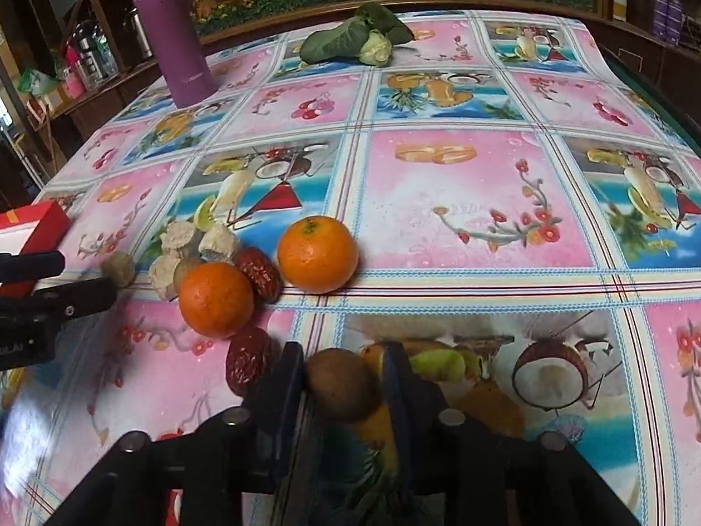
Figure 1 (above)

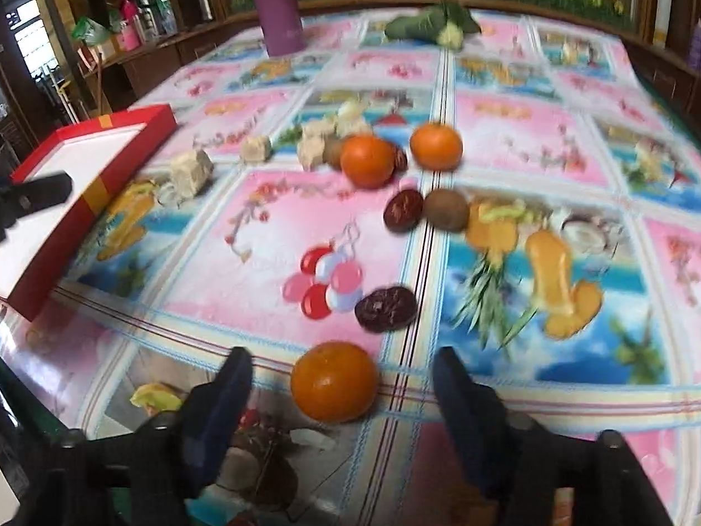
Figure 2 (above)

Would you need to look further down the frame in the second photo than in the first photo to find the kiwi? No
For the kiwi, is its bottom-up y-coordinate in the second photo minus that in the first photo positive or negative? Positive
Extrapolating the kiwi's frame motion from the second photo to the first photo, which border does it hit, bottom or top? Bottom
